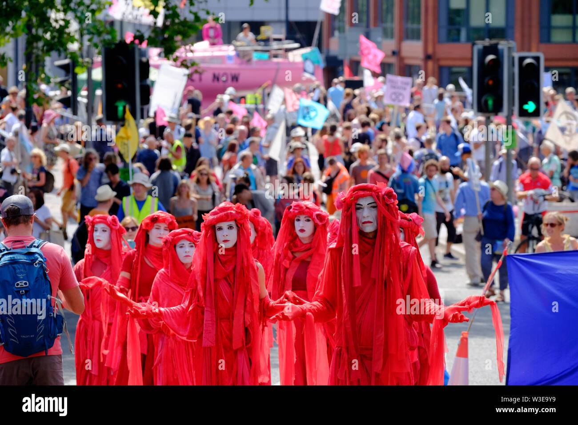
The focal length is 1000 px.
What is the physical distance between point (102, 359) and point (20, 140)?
11262 millimetres

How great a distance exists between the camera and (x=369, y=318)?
637 cm

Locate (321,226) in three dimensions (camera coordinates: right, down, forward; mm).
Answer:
(262, 112, 8031)

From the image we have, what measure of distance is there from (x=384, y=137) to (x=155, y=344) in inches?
453

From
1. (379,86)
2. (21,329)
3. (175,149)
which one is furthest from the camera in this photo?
(379,86)

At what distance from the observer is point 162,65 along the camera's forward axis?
59.9 feet

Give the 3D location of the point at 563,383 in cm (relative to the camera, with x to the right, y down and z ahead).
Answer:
(185, 115, 675)

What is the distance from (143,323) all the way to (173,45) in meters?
7.61

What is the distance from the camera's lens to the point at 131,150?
13664 millimetres

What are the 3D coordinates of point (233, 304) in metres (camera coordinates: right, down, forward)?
(-0.37, 0.61, 6.59)

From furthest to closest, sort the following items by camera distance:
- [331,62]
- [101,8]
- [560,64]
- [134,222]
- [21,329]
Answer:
[331,62]
[560,64]
[101,8]
[134,222]
[21,329]

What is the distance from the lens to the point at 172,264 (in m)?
7.43

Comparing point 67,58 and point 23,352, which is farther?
point 67,58

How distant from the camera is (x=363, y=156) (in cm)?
1592

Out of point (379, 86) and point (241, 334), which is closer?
point (241, 334)

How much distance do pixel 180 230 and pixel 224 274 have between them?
1002 millimetres

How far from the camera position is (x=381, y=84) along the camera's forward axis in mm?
30656

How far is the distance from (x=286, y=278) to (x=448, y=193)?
7.97 metres

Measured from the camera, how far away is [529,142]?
22.1 m

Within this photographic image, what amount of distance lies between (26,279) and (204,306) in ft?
4.10

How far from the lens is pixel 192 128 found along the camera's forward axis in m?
20.6

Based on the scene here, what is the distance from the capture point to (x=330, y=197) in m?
15.9

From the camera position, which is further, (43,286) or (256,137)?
(256,137)
